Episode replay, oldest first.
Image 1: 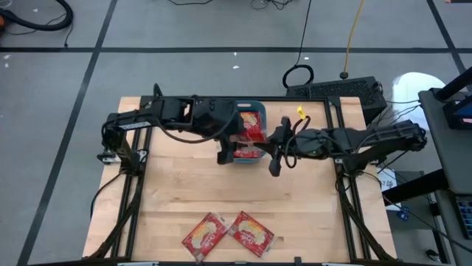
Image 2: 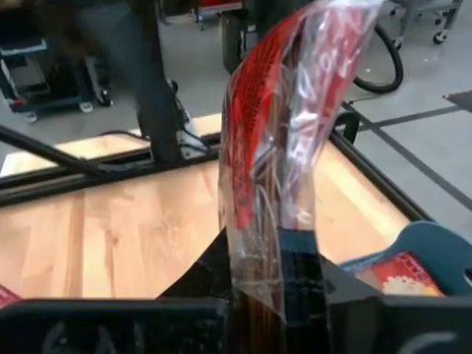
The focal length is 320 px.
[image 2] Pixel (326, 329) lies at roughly 0.05 meters from the camera.
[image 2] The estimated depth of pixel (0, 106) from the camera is 2.55 meters.
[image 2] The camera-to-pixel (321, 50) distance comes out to 0.07 meters.
